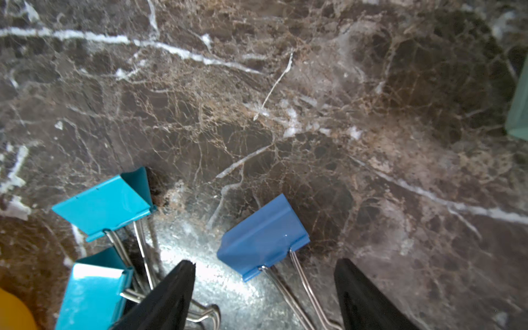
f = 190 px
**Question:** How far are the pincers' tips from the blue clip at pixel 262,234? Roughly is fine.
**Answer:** Approximately 2 cm.

